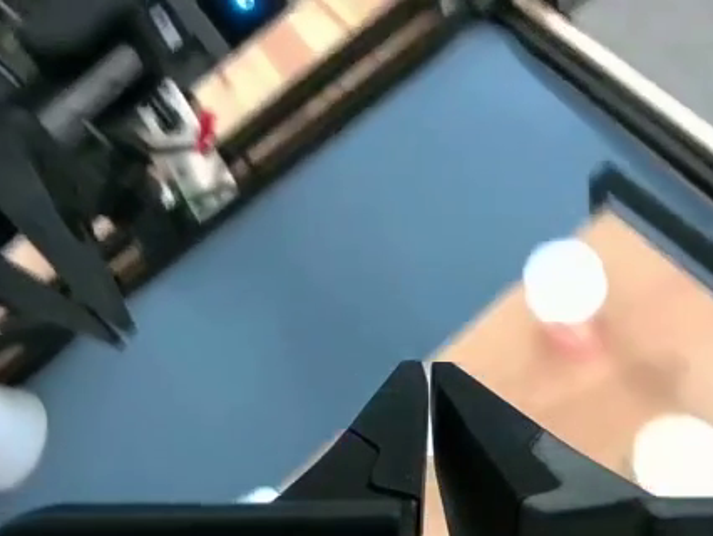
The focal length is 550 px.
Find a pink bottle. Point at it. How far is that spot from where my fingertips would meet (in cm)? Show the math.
Where the fingertips would meet: at (433, 392), depth ≈ 10.9 cm
Pink bottle: at (564, 280), depth ≈ 18.5 cm
Forward = object depth − fingertip depth = 18.5 − 10.9 = 7.6 cm
Right of the fingertips ≈ 5.2 cm
Down from the fingertips ≈ -2.5 cm
Total distance = √(forward² + right² + down²) = √(7.6² + 5.2² + (-2.5)²) = 9.5 cm
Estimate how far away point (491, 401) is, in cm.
8.5
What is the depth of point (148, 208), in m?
0.48
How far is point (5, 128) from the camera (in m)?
0.18
